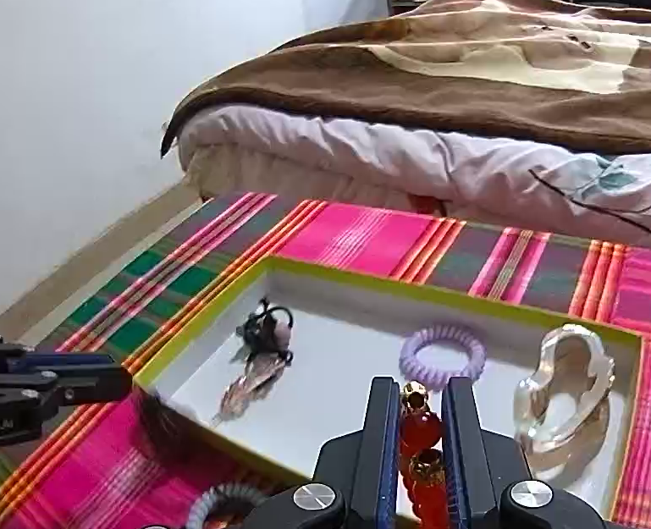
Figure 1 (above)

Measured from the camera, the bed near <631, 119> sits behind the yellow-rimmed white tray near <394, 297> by 36.3 cm.
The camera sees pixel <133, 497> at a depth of 27.6 cm.
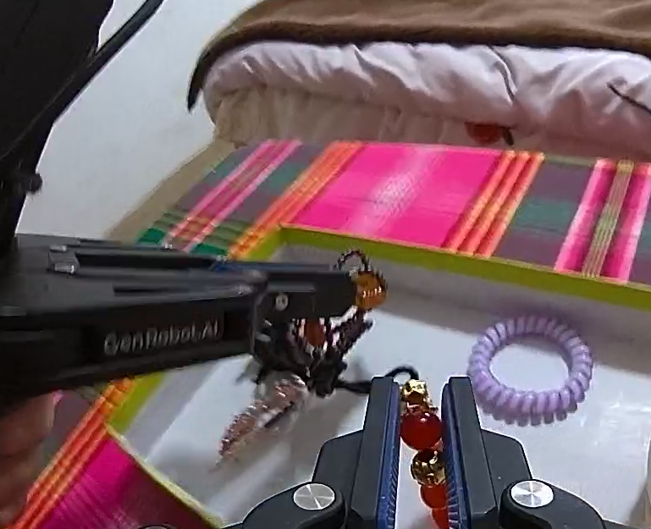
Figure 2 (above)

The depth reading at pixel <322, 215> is 35.1 cm.
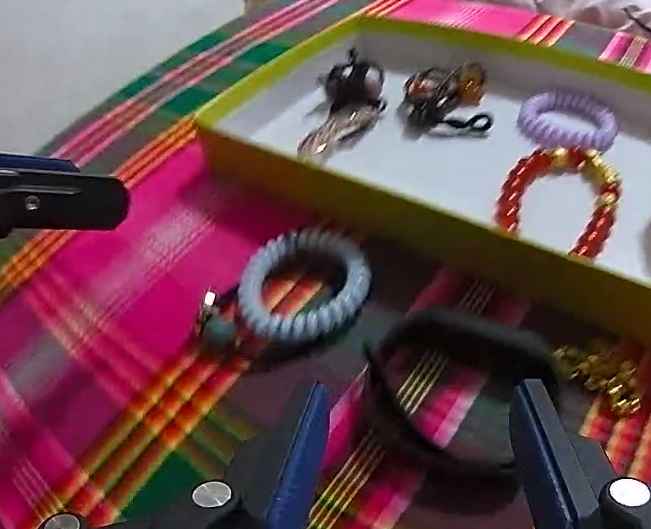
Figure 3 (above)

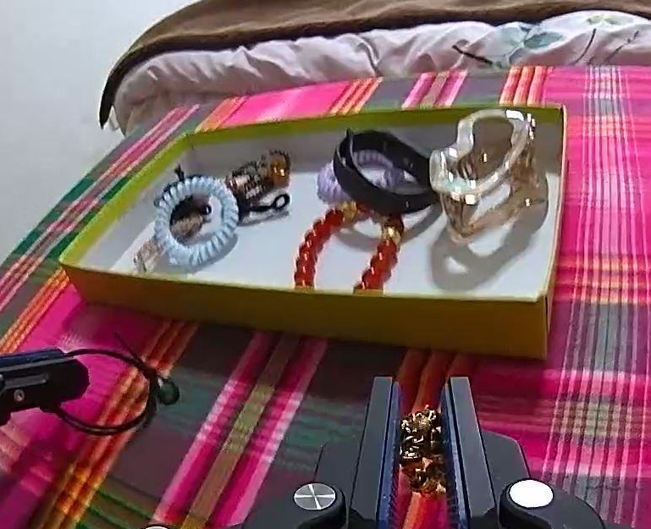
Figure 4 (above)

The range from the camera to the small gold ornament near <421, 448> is 11.8 cm.
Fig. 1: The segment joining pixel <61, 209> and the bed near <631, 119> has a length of 145.1 cm.
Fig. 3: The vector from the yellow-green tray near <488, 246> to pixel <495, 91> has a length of 14.8 cm.
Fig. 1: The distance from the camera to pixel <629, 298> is 33.2 cm.
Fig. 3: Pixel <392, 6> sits 41.3 cm from the camera.
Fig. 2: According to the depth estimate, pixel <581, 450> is 17.3 cm from the camera.
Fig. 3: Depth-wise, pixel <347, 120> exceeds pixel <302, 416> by 17.5 cm.
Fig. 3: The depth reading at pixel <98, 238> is 25.8 cm.
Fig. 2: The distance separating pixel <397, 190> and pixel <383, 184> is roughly 1.5 cm.
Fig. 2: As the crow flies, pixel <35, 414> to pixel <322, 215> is 24.6 cm.
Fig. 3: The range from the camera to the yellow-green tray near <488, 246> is 17.6 cm.
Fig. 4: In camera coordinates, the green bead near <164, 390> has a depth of 23.5 cm.
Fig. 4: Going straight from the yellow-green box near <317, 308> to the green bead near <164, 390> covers 8.9 cm.
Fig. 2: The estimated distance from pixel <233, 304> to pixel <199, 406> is 15.1 cm.
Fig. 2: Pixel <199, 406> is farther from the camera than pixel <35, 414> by 12.8 cm.
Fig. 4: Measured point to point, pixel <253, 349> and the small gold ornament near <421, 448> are 13.1 cm apart.
